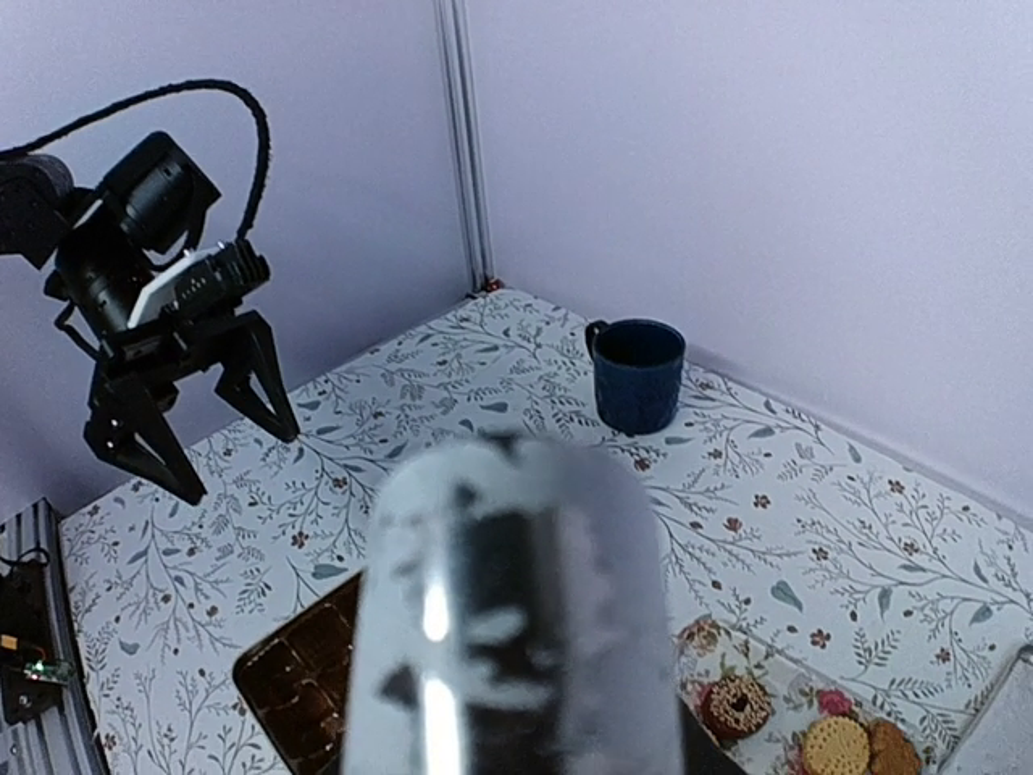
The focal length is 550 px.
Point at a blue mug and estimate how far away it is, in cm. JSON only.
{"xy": [639, 346], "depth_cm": 55.3}
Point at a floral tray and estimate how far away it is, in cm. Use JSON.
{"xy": [712, 662], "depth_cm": 7.9}
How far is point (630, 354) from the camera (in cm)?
55.9
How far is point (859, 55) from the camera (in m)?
0.347
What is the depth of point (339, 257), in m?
0.703
